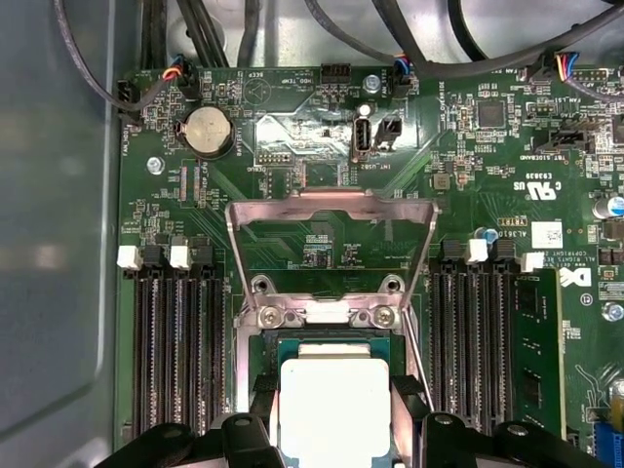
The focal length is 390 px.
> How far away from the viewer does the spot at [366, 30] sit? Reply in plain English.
Seen from the camera, the spot at [366, 30] lies at a depth of 0.185 m.
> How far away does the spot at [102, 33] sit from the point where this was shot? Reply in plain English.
Looking through the camera, the spot at [102, 33] is about 0.159 m away.
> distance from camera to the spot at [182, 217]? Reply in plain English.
The spot at [182, 217] has a depth from the camera of 0.167 m.
